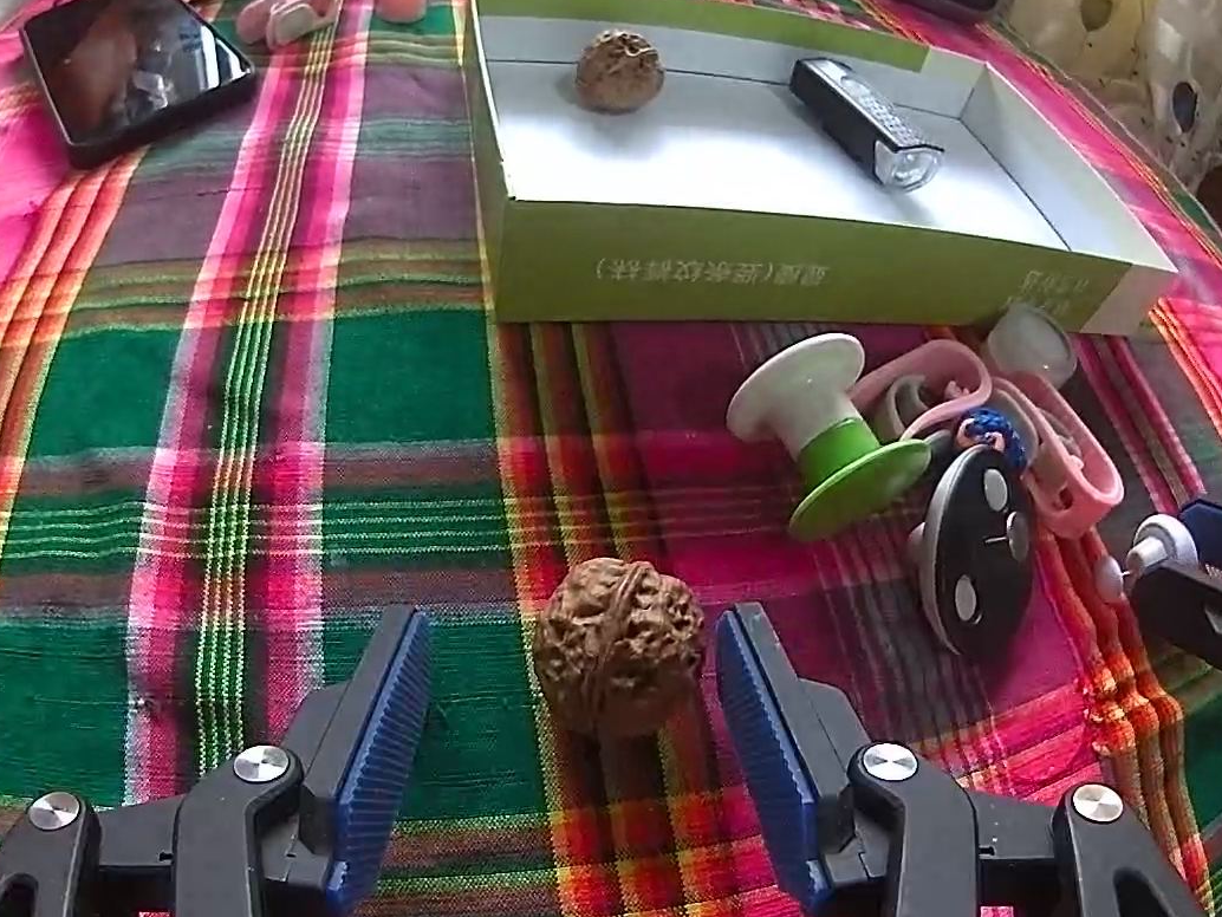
Operator: A list of the two items meant to run from left to right was accidentally written right to left. Which item heads that mistaken list, the phone or the brown walnut? Return JSON.
Robot: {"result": "the brown walnut"}
Operator: Is the black-and-silver flashlight the wrong answer to 'which is more to the left in this image, the black-and-silver flashlight or the phone?'
Return JSON.
Robot: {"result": "yes"}
Operator: If the black-and-silver flashlight had been mistakenly moved to exactly where the brown walnut is, which way would it need to go back in the image, left or right? Return JSON.
Robot: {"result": "right"}
Operator: Suppose a person claims the brown walnut is farther from the lens than the phone. Is that person right or wrong? Return JSON.
Robot: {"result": "wrong"}
Operator: If the photo is trimmed a little at a time from the bottom, which of the brown walnut or the phone gets cut off first? Return JSON.
Robot: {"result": "the brown walnut"}
